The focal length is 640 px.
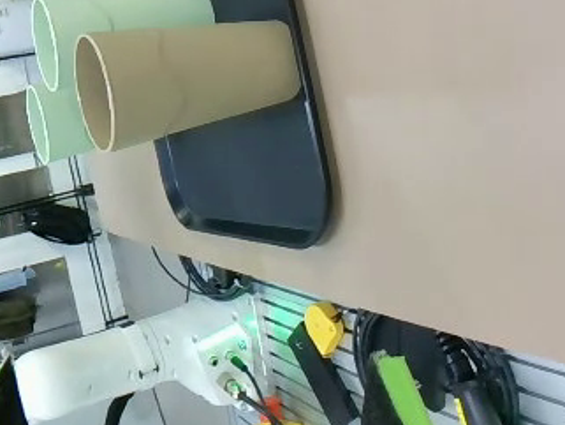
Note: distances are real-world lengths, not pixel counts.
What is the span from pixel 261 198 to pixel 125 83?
0.220 metres

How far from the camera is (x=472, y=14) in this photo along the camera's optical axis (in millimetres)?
335

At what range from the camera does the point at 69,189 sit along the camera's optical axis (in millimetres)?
4187

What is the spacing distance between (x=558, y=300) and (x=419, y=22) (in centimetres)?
18.0

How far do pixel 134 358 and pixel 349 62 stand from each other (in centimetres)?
66.0

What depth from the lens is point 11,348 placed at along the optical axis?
401.3 cm

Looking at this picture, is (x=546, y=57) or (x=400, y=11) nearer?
(x=546, y=57)

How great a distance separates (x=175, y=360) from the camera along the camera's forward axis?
3.185ft

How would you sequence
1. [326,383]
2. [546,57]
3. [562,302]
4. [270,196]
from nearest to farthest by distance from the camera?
[546,57], [562,302], [270,196], [326,383]

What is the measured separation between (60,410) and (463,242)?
2.176 feet

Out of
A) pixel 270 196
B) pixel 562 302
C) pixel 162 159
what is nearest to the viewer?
pixel 562 302

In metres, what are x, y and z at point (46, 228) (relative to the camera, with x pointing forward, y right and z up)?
(3.890, -1.502, -0.105)

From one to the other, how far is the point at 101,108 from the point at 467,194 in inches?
10.68

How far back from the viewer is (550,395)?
52.4 centimetres

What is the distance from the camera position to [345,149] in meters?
0.465

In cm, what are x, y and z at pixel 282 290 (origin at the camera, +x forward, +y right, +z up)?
(91.3, 0.1, -11.1)

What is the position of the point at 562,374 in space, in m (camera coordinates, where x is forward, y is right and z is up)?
(0.507, 0.246, -0.138)

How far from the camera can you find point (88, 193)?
424.4 cm

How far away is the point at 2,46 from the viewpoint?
12.460ft

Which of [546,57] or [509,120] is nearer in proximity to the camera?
[546,57]

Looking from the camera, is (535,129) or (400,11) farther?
(400,11)

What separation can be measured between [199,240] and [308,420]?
366 millimetres

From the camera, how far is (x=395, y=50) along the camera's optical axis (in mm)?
395
